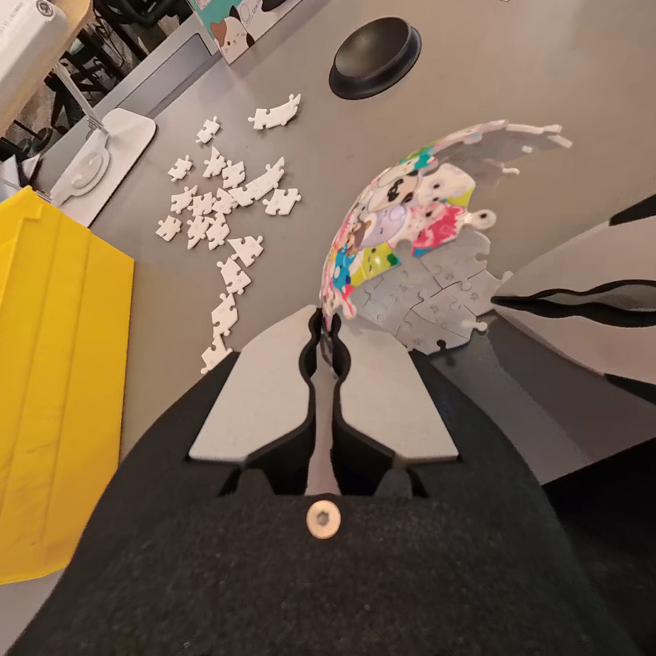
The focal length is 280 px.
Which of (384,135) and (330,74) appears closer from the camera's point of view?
(384,135)

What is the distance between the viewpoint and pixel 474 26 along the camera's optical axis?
0.241 m

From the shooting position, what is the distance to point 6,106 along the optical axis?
0.896 ft

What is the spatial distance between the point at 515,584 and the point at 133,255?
0.411m

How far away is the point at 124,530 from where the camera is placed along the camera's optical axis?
0.051 metres

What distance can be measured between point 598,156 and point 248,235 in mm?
269

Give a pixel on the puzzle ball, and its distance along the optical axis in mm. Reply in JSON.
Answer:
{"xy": [408, 227], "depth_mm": 80}

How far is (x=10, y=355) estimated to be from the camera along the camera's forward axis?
0.195m

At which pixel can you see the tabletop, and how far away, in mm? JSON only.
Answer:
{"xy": [497, 71], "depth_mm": 220}

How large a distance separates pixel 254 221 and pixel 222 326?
4.34 inches

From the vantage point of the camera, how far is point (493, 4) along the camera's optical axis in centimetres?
23.9

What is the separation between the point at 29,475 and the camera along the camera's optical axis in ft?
0.625

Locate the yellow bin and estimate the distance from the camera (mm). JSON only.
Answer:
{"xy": [53, 355], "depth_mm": 220}

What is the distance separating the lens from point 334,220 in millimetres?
238

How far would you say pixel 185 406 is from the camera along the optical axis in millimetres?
75

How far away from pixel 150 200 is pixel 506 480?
0.438 metres

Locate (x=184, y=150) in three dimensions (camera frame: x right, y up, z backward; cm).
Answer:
(-18.4, 22.7, -35.3)

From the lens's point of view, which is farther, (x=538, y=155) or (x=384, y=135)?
(x=384, y=135)

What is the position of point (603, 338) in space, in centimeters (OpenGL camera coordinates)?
(10.8, -0.4, -10.8)

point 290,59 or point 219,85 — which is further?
point 219,85
